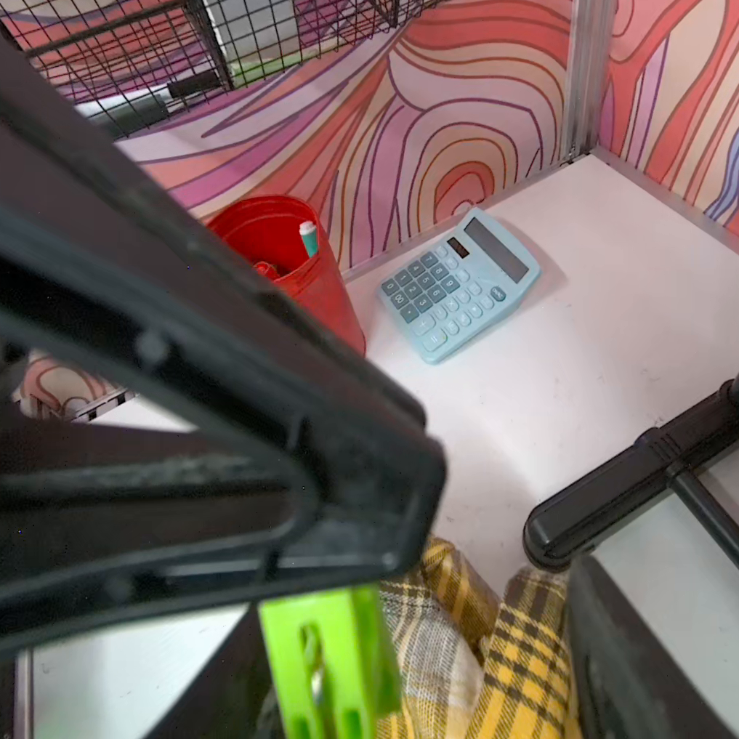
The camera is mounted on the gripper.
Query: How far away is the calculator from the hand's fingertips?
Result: That's about 422 mm.
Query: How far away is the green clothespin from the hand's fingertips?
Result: That's about 42 mm.
